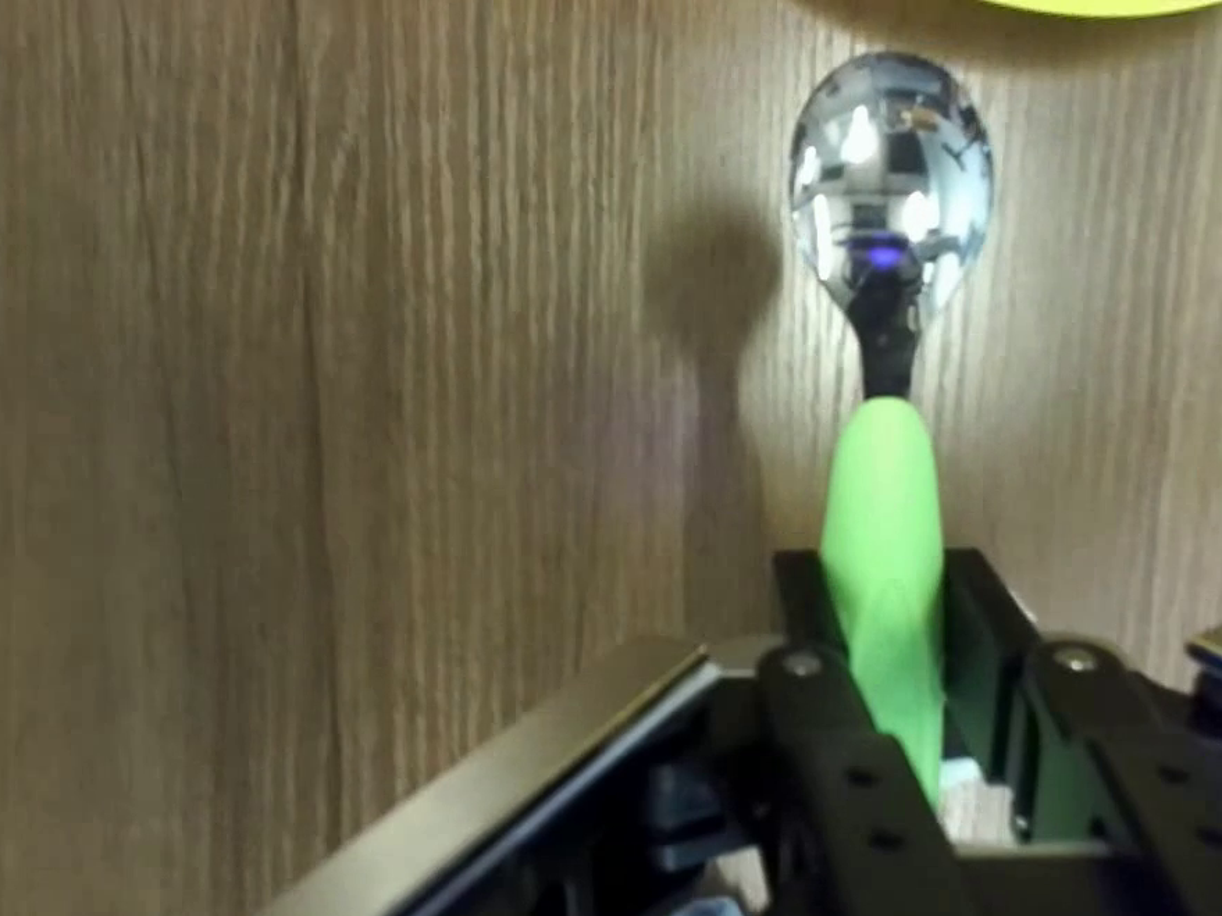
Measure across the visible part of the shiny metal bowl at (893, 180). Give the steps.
True size ≈ 3.0 cm
Edges: (793, 225), (987, 225)
Size in pixels = 987 - 793 = 194 px
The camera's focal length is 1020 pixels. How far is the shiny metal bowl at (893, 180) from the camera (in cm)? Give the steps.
Distance = focal length × true size / size in pixels = 1020 × 3.0 / 194 = 15.8 cm
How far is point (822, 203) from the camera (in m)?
0.16
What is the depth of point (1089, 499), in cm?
24.0
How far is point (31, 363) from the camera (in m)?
0.21
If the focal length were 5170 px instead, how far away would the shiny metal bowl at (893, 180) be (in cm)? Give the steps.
Distance = focal length × true size / size in pixels = 5170 × 3.0 / 194 = 79.9 cm
